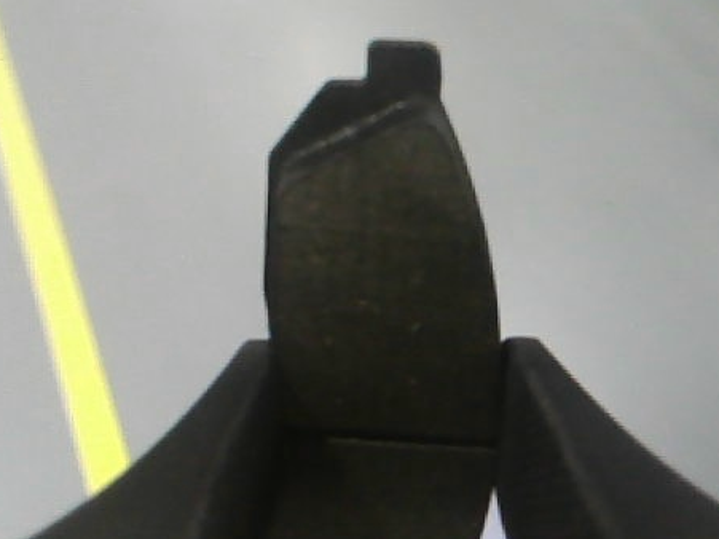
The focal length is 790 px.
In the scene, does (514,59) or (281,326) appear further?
(514,59)

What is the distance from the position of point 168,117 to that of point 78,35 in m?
0.286

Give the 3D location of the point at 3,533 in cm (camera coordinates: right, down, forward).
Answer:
(-44.1, 32.5, 104.2)

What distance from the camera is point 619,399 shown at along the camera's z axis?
128.5 cm

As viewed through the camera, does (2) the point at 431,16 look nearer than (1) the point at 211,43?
No

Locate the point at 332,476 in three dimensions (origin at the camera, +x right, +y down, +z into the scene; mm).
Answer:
(-4, 31, 123)

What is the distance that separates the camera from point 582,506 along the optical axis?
0.082 meters

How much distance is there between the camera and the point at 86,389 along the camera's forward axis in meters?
1.152

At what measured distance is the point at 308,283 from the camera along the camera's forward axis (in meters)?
0.114

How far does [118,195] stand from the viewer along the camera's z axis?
53.23 inches

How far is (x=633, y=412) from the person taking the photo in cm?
127.7

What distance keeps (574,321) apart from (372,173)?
4.294 feet

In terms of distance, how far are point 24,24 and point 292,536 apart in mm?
1663

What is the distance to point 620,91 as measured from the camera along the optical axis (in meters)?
1.745

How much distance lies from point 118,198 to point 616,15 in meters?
1.306

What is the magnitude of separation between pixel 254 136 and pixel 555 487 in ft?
4.687

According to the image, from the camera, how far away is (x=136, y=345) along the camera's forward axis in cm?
120.2

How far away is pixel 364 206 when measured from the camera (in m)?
0.112

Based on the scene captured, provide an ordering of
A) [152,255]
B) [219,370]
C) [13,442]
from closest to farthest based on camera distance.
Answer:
[13,442] → [219,370] → [152,255]

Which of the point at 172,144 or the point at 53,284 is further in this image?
the point at 172,144

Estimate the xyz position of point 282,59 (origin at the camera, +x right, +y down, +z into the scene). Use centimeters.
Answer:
(-16.2, -43.8, 162.0)

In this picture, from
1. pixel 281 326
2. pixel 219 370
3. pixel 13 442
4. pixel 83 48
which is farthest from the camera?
pixel 83 48

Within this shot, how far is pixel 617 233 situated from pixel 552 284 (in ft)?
0.658
